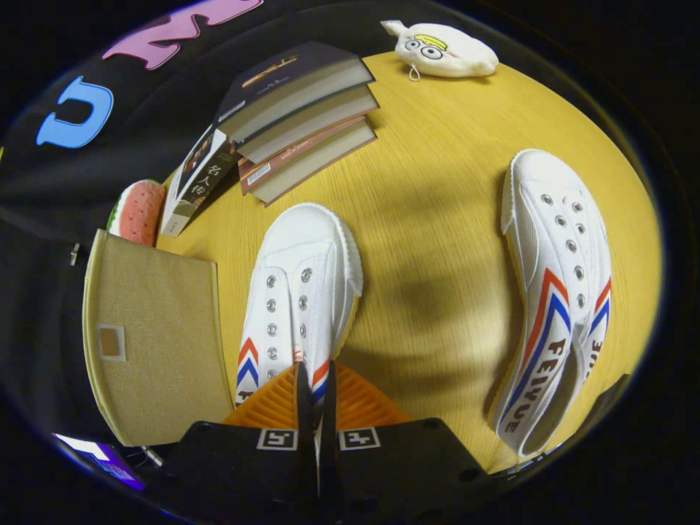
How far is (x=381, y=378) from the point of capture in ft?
0.592

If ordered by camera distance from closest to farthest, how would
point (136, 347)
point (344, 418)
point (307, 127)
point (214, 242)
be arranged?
point (344, 418)
point (136, 347)
point (307, 127)
point (214, 242)

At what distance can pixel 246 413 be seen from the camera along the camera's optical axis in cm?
7.7

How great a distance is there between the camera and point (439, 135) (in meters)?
0.216

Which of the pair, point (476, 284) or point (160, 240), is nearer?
point (476, 284)

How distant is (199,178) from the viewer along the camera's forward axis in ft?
0.946

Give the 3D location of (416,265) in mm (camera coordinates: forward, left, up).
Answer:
(197, -57, -2)

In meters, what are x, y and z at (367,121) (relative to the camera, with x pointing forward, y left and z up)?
(0.224, -0.025, 0.181)

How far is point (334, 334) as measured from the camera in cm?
13.4

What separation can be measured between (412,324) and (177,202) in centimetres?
40.8

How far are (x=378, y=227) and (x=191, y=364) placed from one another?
0.867 ft

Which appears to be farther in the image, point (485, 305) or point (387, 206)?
point (387, 206)

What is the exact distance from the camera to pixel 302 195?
10.74 inches

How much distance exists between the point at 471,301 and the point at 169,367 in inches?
11.65

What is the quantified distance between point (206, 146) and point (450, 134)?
36.0 cm

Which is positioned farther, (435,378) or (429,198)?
(429,198)

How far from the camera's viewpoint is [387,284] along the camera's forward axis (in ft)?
0.667

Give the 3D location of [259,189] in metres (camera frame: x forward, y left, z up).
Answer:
(0.265, 0.107, 0.104)

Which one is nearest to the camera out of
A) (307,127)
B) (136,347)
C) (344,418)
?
(344,418)

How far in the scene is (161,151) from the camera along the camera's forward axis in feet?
1.670

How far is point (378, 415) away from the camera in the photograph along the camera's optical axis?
83 millimetres

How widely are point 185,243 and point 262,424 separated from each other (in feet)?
1.397

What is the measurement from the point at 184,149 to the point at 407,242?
780 millimetres
